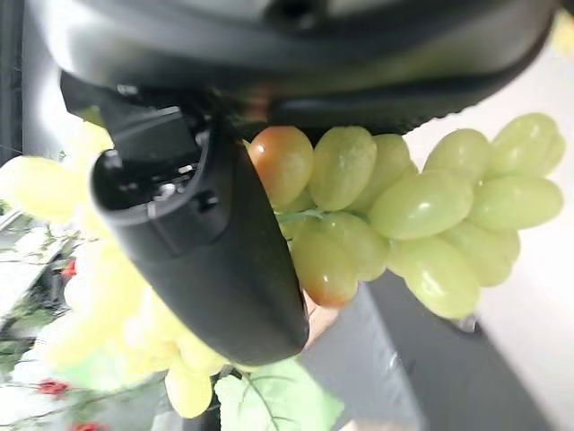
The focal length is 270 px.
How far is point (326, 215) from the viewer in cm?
9.8

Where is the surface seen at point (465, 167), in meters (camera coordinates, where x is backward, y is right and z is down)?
(-0.095, 0.064, -0.020)

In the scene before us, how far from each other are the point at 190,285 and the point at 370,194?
7.2 centimetres

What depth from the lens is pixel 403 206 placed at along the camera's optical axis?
9.2cm

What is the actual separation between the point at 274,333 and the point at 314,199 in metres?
0.05

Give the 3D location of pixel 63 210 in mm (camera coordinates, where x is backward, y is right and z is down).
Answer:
(-91, -74, -4)

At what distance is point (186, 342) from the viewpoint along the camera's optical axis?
90 millimetres

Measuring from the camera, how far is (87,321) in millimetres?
105

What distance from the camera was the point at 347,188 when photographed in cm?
9.2

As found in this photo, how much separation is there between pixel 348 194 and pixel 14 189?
109 mm

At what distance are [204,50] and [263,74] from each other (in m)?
0.01

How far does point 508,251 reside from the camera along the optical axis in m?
0.10

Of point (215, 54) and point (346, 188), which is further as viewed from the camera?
point (346, 188)

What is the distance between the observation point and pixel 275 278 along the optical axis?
0.07 m

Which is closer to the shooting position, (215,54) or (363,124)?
(215,54)

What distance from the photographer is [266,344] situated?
0.08 metres
